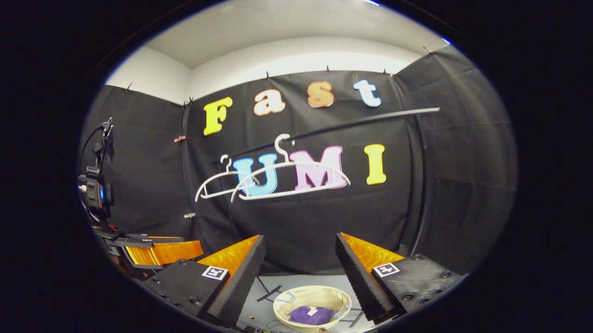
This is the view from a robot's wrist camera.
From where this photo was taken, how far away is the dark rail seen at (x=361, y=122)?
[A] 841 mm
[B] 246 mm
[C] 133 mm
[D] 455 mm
[B] 246 mm
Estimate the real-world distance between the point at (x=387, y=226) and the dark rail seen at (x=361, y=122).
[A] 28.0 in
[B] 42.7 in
[B] 42.7 in
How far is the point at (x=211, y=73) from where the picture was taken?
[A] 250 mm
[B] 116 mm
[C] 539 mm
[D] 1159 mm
[D] 1159 mm
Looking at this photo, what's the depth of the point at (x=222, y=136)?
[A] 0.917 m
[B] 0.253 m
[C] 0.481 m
[A] 0.917 m
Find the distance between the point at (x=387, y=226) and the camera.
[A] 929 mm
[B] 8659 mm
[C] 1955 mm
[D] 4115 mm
[A] 929 mm
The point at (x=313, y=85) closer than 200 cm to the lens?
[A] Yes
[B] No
[A] Yes
